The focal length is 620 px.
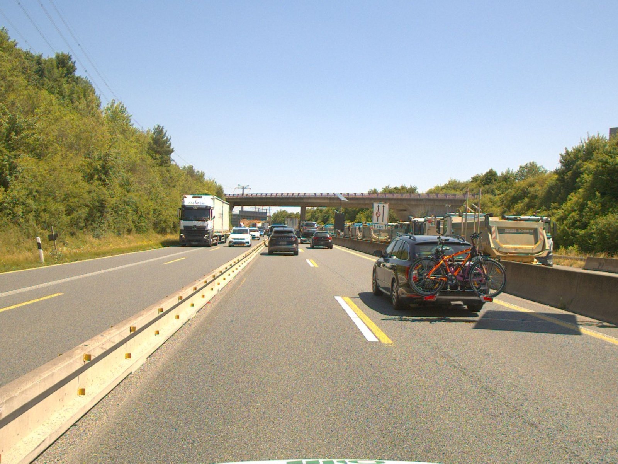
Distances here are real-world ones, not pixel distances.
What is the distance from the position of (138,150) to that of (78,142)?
1774 centimetres

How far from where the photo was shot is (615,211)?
53498mm

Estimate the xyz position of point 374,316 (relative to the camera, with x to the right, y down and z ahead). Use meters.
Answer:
(1.18, 1.44, 11.22)

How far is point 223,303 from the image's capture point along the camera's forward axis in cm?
1288

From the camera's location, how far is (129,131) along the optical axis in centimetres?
7349

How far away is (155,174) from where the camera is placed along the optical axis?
227 feet

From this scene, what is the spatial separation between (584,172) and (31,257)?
64161 millimetres

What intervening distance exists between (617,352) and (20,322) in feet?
28.8

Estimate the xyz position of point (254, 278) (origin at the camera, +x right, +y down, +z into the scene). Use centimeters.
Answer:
(-172, 139, 1957)

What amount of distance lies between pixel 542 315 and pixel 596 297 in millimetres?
1463

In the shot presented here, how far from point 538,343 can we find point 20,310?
8752mm

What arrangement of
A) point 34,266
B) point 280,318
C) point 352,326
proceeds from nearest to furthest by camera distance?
point 352,326 < point 280,318 < point 34,266

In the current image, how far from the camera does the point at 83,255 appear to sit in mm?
29901

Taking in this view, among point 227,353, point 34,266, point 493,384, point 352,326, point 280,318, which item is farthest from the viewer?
point 34,266

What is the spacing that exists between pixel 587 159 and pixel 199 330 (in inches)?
3050

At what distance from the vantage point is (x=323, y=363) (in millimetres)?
7254

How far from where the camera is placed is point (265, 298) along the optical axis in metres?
13.9

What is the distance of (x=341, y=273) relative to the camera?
2241 centimetres

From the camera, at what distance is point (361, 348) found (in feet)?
26.8

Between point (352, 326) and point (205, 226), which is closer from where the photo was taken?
point (352, 326)

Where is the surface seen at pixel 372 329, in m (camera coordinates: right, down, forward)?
(0.99, 1.45, 9.75)

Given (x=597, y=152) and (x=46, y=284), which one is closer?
(x=46, y=284)

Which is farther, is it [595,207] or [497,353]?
[595,207]
